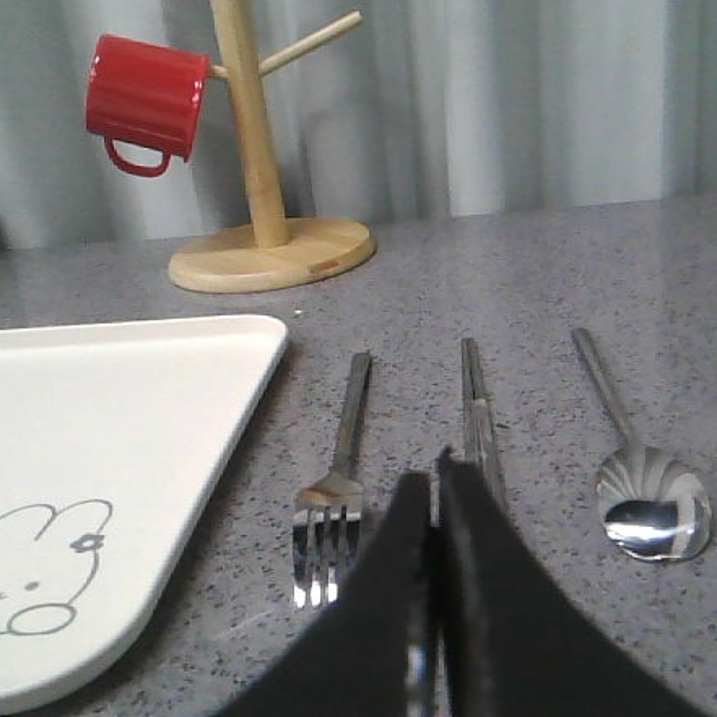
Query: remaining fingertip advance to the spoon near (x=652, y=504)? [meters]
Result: 0.13 meters
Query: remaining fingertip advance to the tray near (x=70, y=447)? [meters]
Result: 0.21 meters
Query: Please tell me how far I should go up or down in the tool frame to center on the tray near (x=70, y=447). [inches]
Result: down by 4 inches
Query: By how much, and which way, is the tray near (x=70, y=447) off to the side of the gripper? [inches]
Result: left by 6 inches
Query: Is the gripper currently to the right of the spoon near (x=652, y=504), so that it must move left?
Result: nope
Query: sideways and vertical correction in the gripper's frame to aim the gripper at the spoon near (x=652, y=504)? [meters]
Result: right by 0.07 meters; down by 0.09 meters
